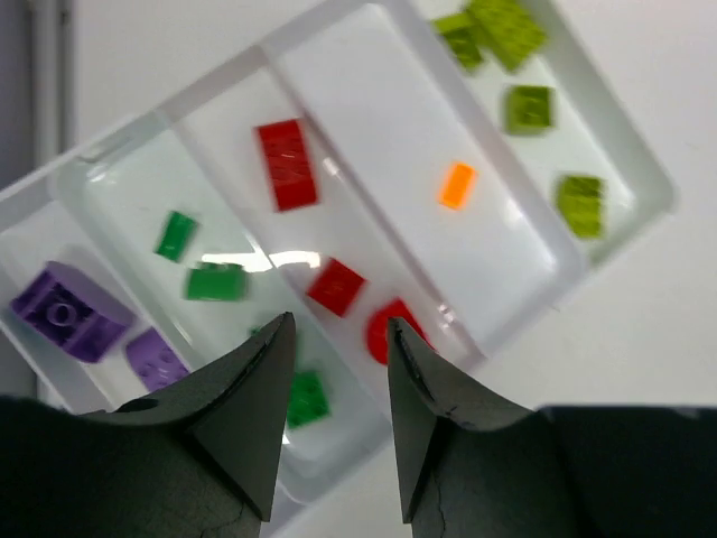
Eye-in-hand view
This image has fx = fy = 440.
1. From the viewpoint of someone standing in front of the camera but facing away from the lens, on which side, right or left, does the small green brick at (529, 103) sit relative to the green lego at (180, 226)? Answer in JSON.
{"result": "right"}
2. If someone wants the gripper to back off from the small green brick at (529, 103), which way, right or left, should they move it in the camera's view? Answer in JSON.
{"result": "left"}
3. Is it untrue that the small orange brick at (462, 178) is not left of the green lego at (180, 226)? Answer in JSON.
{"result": "no"}
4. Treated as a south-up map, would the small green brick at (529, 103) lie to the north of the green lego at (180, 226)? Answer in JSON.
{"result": "no"}
